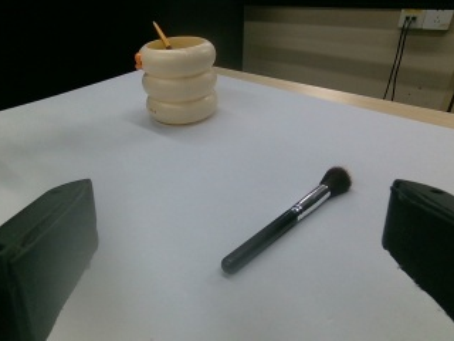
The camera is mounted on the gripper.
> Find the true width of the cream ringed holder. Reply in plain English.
9.7 centimetres wide.
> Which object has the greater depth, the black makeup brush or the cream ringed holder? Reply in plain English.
I think the cream ringed holder.
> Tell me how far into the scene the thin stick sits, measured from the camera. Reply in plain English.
42.3 centimetres from the camera.
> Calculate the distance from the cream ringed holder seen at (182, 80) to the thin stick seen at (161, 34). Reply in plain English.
9.1 centimetres or so.
